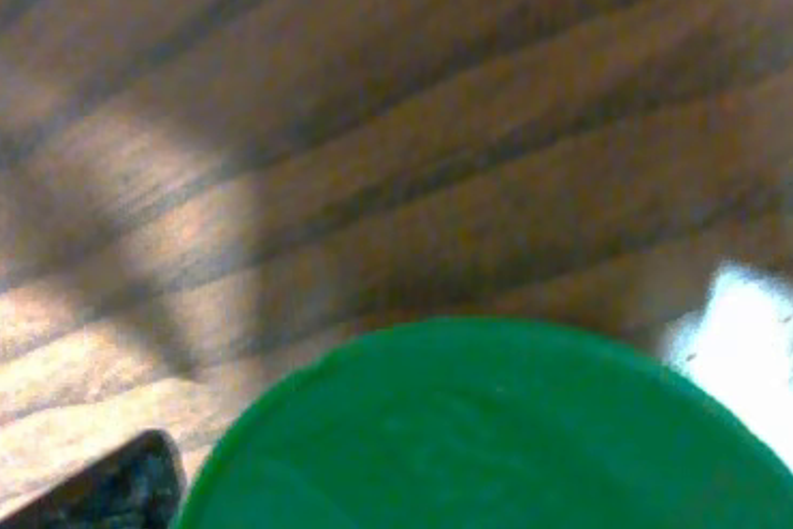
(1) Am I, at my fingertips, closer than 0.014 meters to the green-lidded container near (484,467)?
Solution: no
